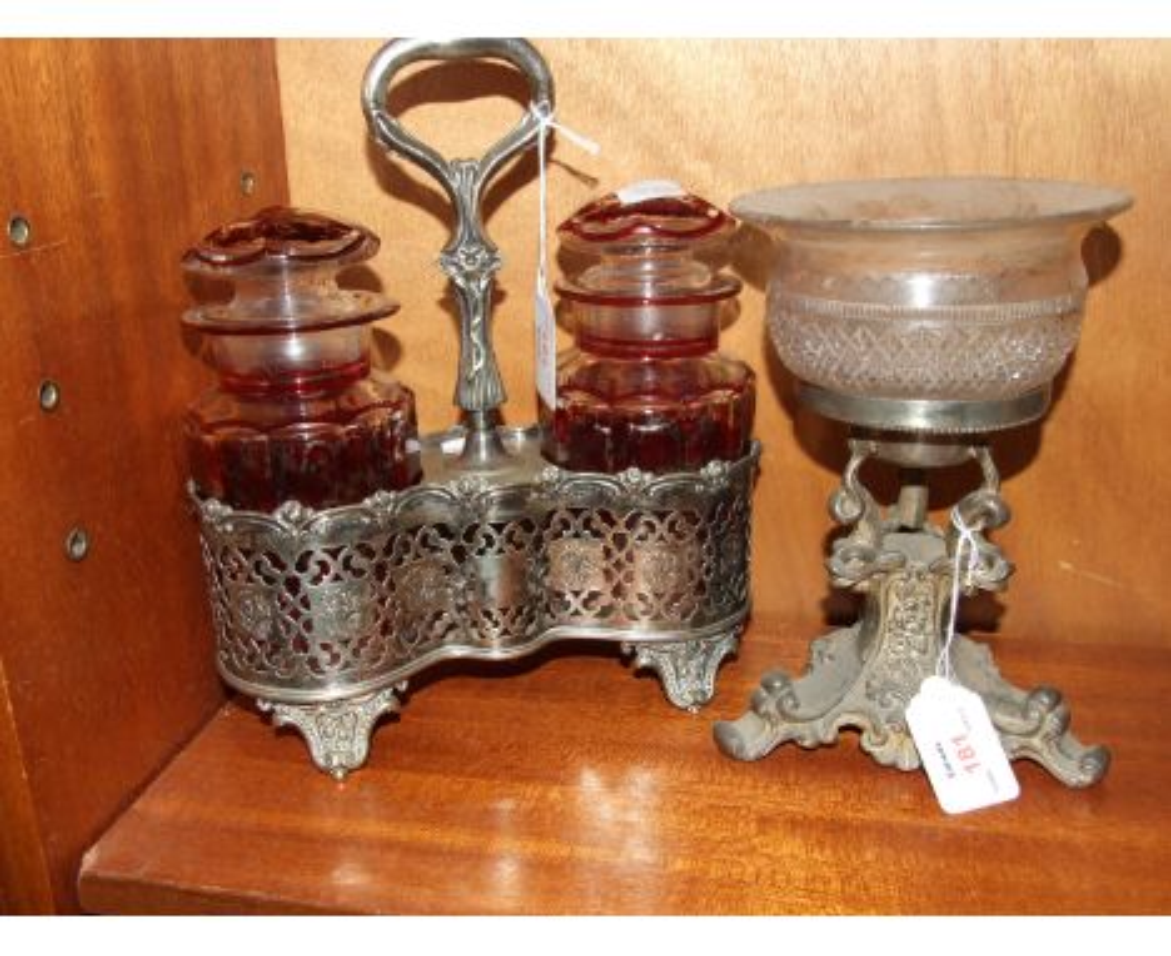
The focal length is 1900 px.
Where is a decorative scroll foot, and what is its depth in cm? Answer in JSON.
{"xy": [887, 701], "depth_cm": 64.8}
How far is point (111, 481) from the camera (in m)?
0.623
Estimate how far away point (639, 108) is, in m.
0.696
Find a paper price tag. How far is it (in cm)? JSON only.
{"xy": [959, 747], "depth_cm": 62.8}
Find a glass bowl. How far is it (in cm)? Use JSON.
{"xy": [927, 289], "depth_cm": 57.9}
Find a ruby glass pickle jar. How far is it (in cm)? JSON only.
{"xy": [294, 371], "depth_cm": 62.8}
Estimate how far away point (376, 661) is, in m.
0.645
